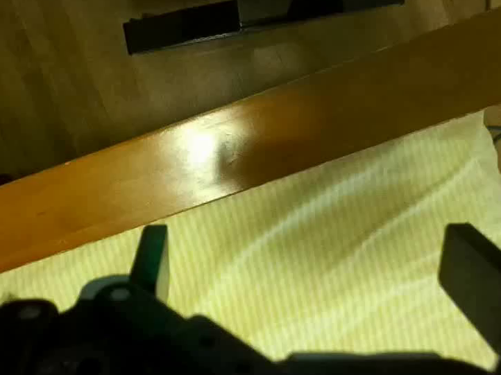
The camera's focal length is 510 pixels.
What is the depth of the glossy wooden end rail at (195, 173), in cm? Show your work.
Physical size ~ 6.3 cm
Edges: (178, 125), (205, 202)
Size in the image = sqrt((205 - 178)**2 + (202 - 125)**2) = 82 px
Depth = focal length * physical size / size in the image = 510 * 6.3 / 82 = 39.2 cm
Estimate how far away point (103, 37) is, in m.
1.208
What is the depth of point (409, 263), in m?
0.454
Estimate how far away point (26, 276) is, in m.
0.489
